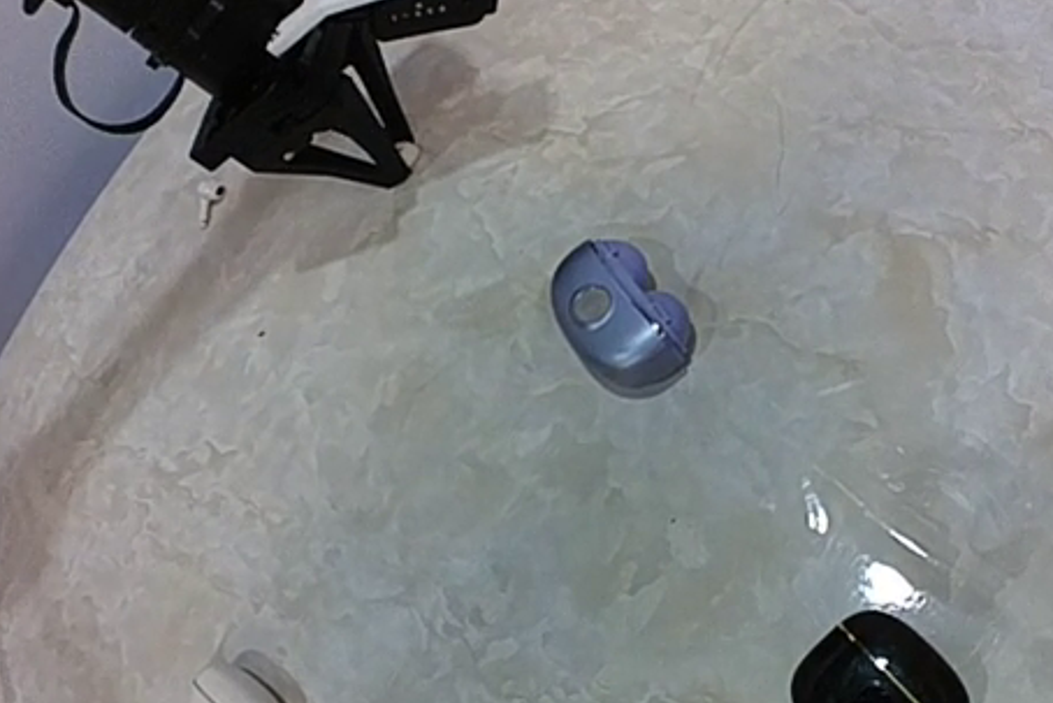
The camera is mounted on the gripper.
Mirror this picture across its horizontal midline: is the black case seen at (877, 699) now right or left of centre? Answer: right
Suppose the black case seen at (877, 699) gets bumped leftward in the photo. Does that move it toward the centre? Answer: yes
